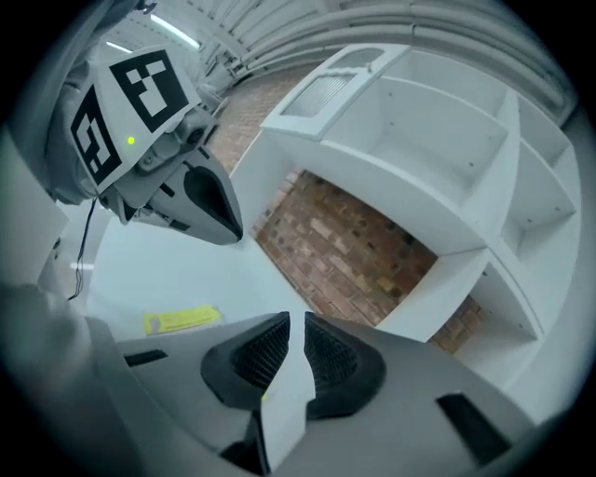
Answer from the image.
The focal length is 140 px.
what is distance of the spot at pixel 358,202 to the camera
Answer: 20.9 in
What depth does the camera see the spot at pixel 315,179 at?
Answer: 25.6 in
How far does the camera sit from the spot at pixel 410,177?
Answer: 7.5 in
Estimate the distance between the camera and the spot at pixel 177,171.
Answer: 3.5 in
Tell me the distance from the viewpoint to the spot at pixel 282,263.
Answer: 26.8 in
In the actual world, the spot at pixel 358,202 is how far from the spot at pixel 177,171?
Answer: 22.4 in
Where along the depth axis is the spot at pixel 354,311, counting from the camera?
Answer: 19.0 in
